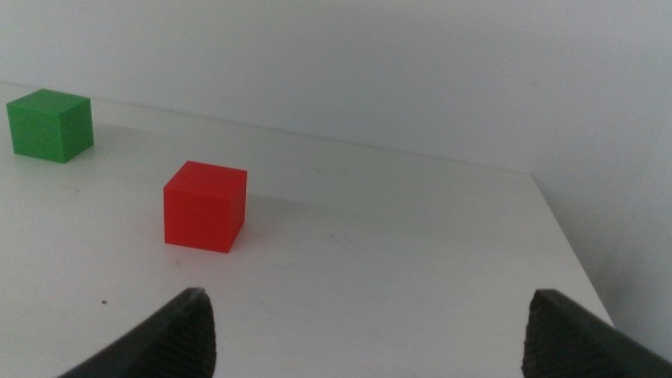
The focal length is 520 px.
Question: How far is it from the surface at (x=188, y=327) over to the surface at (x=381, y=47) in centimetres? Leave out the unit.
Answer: 54.1

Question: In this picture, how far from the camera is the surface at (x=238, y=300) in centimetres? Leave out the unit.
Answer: 36.1

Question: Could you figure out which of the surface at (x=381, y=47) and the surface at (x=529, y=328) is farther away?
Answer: surface at (x=381, y=47)

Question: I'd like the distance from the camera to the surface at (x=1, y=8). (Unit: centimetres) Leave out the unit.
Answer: 61.9

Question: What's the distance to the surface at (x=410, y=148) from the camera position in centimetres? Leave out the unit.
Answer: 65.5

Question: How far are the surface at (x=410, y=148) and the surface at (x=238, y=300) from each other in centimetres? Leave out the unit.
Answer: 36.0

